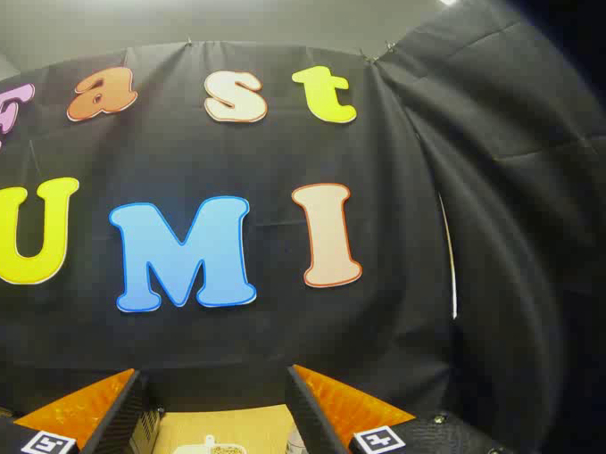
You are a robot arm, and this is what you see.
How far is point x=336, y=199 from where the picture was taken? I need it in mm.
788 millimetres.
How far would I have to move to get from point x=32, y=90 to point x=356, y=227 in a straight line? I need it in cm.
122.7 centimetres.
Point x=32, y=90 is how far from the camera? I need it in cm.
56.2 centimetres.
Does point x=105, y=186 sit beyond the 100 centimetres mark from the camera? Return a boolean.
False
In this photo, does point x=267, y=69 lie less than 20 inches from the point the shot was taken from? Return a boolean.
False
